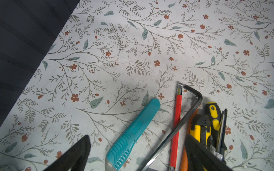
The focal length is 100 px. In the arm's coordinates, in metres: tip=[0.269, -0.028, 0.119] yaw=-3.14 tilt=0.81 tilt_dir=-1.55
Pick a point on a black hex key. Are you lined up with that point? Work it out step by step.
Black hex key: at (192, 106)
Spot straight below the gripper: (137, 132)
Error right in the picture ≈ 0.114 m
Error up in the picture ≈ 0.044 m
Picture right, in the arm's axes = (cos(yaw), sin(yaw)) = (cos(-3.14), sin(-3.14)) = (-1.000, -0.002)
Picture up, in the arm's axes = (-sin(yaw), cos(yaw)) = (0.002, -1.000)
Move = error right · picture right + error up · picture up = 0.114 · (-1.000, -0.002) + 0.044 · (0.002, -1.000) = (-0.114, -0.044) m
Goal = tip + move = (0.269, -0.028) + (-0.114, -0.044) = (0.155, -0.072) m
Distance to move = √((-0.114)² + (-0.044)²) = 0.122 m
Lined up (within 0.02 m)? 0.122 ≥ 0.02, so no
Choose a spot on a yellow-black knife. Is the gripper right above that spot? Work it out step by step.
Yellow-black knife: at (200, 130)
Spot straight below the gripper: (137, 132)
Error right in the picture ≈ 0.117 m
Error up in the picture ≈ 0.003 m
Picture right, in the arm's axes = (cos(yaw), sin(yaw)) = (cos(-3.14), sin(-3.14)) = (-1.000, -0.002)
Picture up, in the arm's axes = (-sin(yaw), cos(yaw)) = (0.002, -1.000)
Move = error right · picture right + error up · picture up = 0.117 · (-1.000, -0.002) + 0.003 · (0.002, -1.000) = (-0.117, -0.003) m
Goal = tip + move = (0.269, -0.028) + (-0.117, -0.003) = (0.152, -0.031) m
Distance to move = √((-0.117)² + (-0.003)²) = 0.117 m
Lined up (within 0.02 m)? 0.117 ≥ 0.02, so no
